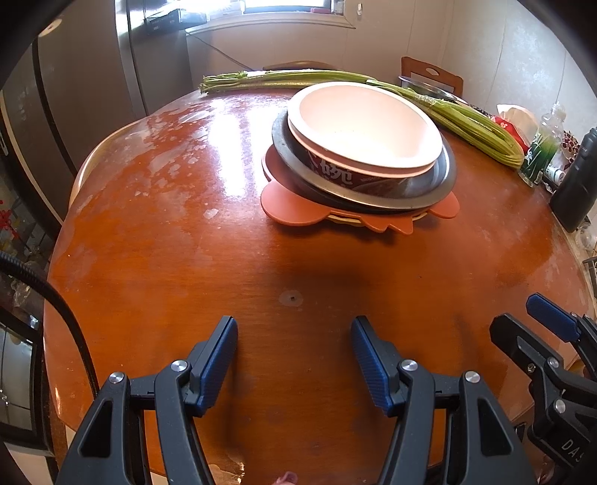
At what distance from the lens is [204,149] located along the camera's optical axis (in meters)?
0.243

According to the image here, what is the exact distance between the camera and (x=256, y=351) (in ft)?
0.399

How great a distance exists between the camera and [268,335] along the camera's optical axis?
127mm

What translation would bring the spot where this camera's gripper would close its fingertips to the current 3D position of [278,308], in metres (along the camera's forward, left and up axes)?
(0.006, 0.010, 0.006)

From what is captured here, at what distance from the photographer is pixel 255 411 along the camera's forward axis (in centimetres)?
10.3

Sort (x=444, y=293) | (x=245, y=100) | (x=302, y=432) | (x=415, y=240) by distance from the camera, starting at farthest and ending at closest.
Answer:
(x=245, y=100), (x=415, y=240), (x=444, y=293), (x=302, y=432)

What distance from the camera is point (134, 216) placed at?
0.583 feet

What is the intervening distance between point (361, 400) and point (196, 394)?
3.48 inches

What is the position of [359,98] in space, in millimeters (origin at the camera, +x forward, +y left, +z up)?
(149, -52, 134)

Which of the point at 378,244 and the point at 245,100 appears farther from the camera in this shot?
the point at 245,100

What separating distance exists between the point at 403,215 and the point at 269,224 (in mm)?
98

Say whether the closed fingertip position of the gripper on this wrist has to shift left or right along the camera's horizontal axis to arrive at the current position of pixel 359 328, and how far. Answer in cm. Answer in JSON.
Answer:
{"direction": "right", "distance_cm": 3.1}

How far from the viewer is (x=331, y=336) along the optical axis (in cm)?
12.8

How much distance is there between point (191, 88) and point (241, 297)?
4.497ft

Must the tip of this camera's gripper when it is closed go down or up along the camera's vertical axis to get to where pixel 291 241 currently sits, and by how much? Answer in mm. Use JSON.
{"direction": "up", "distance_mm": 49}

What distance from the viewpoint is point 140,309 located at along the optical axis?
130 millimetres

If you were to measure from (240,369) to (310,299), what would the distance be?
60mm

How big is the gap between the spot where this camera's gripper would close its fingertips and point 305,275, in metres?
0.032

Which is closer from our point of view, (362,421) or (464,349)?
(362,421)

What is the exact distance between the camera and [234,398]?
0.106 m

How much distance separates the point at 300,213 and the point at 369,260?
0.061 meters

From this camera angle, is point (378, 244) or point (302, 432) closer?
point (302, 432)

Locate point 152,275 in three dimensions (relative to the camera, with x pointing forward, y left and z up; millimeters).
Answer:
(145, 106, -11)

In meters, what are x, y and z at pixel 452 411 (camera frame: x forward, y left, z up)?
(0.057, -0.059, -0.057)

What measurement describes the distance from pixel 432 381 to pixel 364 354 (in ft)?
0.121

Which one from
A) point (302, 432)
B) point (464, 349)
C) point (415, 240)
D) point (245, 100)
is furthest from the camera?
point (245, 100)

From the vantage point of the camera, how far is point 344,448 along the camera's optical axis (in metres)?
0.091
